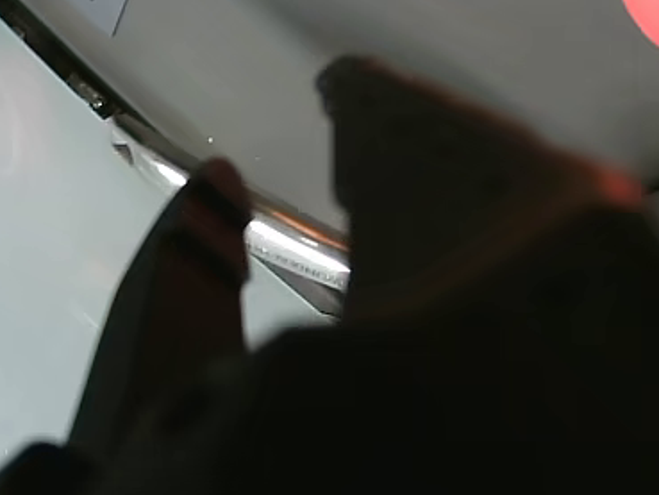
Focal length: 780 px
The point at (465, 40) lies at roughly 33.3 cm from the camera.
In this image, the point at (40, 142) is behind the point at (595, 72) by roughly 23.2 cm.
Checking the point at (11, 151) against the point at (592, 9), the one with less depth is the point at (592, 9).
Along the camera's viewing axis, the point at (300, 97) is 43.1 cm out.
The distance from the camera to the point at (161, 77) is 49.2 cm.
